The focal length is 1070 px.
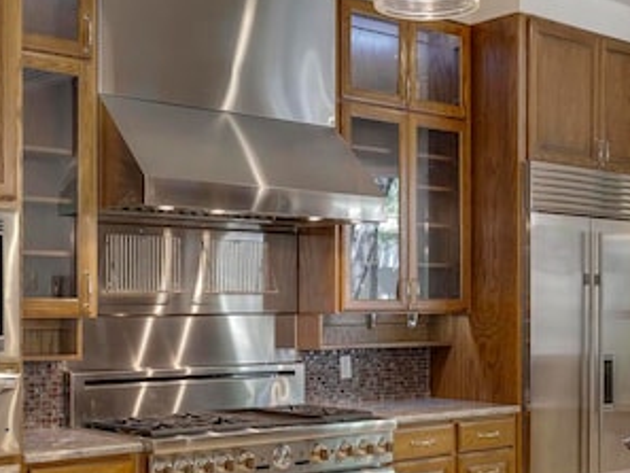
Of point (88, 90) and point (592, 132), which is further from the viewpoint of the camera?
point (592, 132)

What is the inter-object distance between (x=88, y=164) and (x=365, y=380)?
188cm

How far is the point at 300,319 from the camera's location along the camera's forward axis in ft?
16.3

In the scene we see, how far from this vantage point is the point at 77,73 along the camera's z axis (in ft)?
13.4

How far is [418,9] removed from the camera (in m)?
2.13

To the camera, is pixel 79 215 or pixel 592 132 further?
pixel 592 132

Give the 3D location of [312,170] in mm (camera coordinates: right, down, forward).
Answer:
(-7, -270, 4472)

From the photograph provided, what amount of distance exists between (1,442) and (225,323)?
147 cm

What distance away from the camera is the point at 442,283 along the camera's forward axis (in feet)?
17.1

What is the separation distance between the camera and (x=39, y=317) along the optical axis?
12.9 ft

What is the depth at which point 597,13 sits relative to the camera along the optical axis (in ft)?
17.9

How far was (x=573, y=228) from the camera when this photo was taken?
524 cm

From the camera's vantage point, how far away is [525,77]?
5149 millimetres

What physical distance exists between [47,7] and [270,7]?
96 cm

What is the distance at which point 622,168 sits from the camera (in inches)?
220

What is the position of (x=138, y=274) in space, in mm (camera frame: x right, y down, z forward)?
(-727, 161, 4502)

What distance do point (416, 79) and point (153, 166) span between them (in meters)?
1.65

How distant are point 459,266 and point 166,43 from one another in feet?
6.04

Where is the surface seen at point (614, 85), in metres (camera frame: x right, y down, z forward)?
(1.56, -0.78, 5.57)

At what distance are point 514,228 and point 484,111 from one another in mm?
622

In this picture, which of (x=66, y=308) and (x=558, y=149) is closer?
(x=66, y=308)
